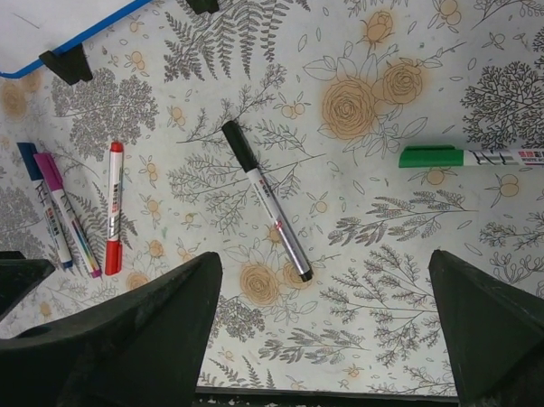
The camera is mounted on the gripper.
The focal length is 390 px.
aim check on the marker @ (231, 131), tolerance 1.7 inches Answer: no
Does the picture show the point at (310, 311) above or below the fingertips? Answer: below
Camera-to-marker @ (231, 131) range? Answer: 12.1 inches
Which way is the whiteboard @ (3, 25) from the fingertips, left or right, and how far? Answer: 10.4 inches left
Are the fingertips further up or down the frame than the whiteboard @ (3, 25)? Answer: down
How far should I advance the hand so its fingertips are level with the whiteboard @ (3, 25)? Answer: 9.3 inches
